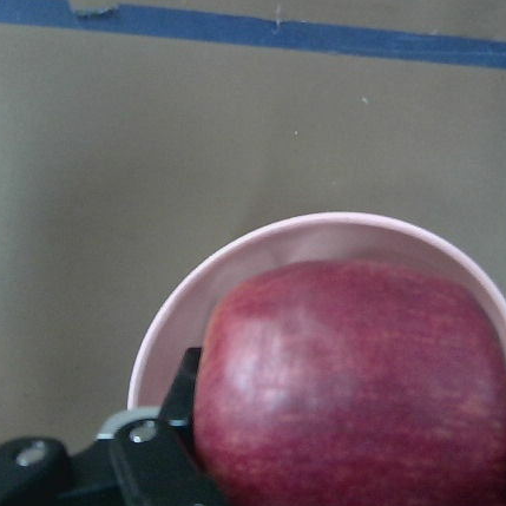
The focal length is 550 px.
<question>you're the gripper. is the small pink bowl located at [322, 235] less than 8.8 centimeters from your fingertips?
[a] No
[b] Yes</question>
<answer>b</answer>
<question>my fingertips and the dark-red apple, less than 7.3 centimeters apart?
[a] No
[b] Yes</question>
<answer>b</answer>
